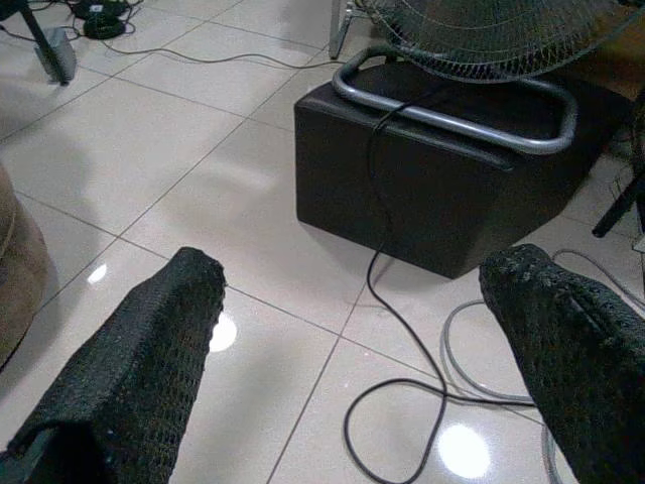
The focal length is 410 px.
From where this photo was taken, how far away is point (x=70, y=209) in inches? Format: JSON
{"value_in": 39.8}

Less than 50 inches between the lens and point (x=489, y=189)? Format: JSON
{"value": true}

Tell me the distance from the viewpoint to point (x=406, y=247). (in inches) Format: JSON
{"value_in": 34.9}

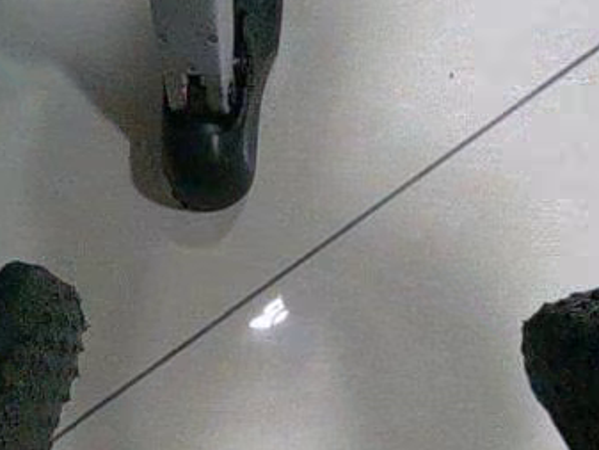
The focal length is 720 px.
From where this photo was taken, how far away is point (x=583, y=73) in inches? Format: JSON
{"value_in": 20.4}

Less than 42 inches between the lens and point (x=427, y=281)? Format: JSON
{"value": true}

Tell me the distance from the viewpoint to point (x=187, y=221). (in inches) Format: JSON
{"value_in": 20.7}

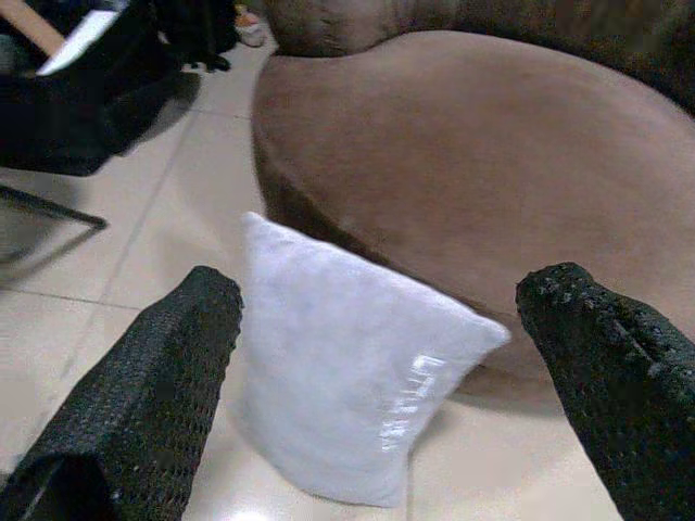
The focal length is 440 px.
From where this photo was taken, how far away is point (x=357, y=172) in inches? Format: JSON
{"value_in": 19.8}

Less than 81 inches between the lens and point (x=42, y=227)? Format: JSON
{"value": true}

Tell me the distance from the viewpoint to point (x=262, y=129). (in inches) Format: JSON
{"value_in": 22.5}

